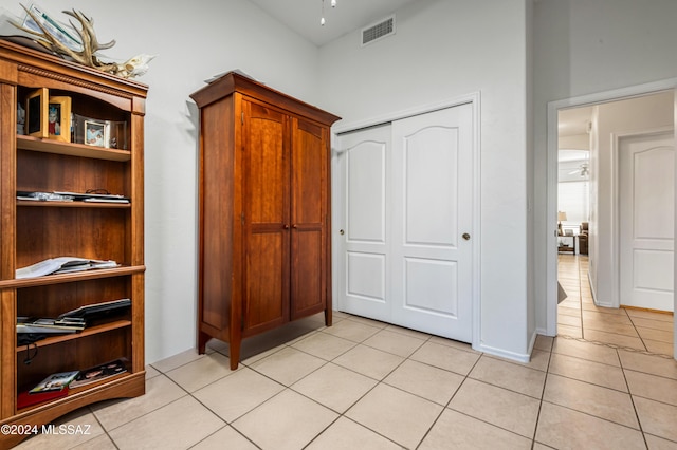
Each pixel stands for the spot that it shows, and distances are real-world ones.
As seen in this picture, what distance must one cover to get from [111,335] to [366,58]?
347cm

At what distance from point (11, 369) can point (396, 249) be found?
9.14 ft

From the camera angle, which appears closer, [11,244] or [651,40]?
[11,244]

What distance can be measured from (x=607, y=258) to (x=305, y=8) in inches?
187

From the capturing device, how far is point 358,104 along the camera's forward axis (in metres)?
3.36

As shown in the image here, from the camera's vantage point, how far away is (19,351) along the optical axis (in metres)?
1.51

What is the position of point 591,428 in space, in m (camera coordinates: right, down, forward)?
(1.36, 1.10, 1.57)

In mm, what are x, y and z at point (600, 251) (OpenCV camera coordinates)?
(3430, 353, 3822)

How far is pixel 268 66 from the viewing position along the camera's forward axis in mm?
3121

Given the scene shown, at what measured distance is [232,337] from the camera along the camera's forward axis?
2.15m

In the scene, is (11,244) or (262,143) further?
(262,143)

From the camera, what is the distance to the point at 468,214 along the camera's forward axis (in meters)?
2.62

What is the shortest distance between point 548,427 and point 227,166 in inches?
102

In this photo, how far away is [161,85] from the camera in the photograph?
2285mm

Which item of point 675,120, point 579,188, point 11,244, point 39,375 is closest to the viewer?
point 11,244

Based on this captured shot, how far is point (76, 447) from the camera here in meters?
1.43

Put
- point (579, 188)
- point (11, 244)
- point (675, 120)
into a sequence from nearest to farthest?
point (11, 244) → point (675, 120) → point (579, 188)

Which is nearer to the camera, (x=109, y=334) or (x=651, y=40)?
(x=109, y=334)

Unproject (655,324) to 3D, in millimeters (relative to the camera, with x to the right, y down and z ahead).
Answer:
(3396, 1071, 3127)

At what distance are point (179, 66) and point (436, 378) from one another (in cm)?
315

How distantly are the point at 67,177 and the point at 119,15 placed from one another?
1216 millimetres

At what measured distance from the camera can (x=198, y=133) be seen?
8.23 feet

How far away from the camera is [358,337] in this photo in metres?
2.82
